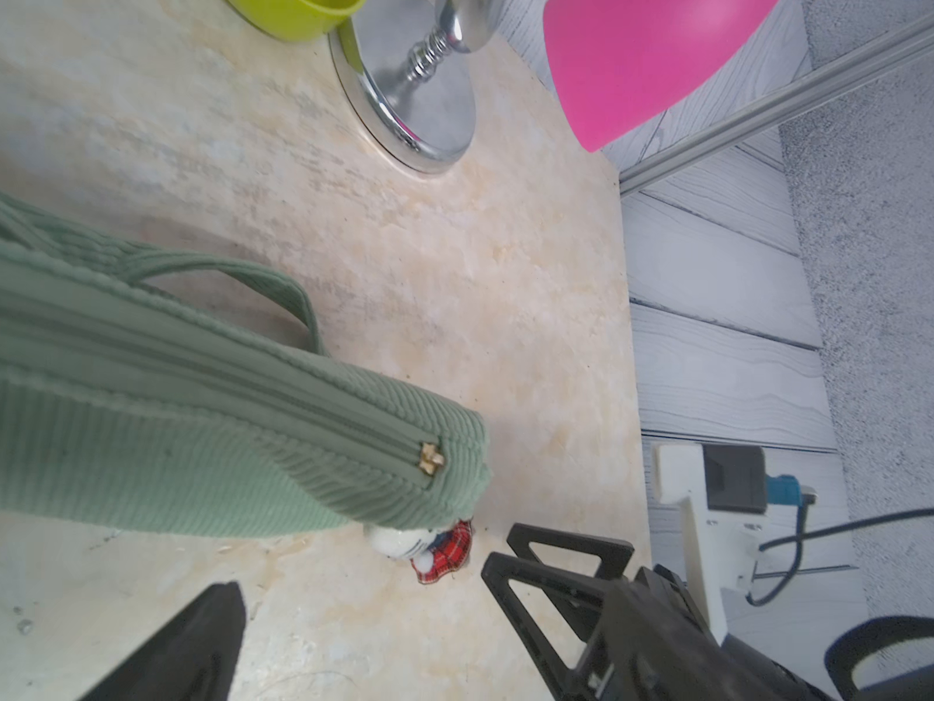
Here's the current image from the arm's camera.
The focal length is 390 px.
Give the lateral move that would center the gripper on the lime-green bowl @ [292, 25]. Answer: left: 7.2 cm
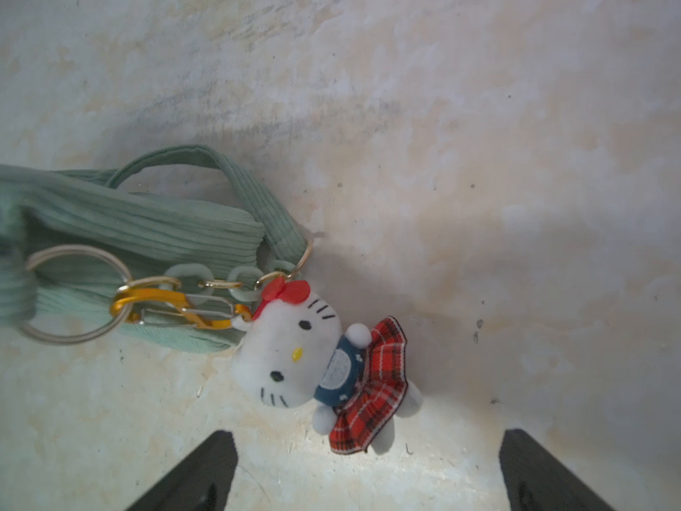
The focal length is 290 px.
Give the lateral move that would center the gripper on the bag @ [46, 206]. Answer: left: 14.2 cm
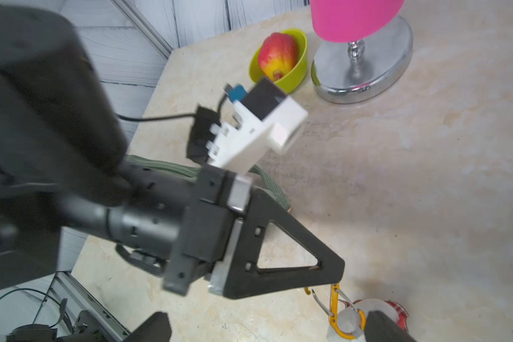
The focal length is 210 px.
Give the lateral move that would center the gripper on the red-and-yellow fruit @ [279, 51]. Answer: right: 1.6 cm
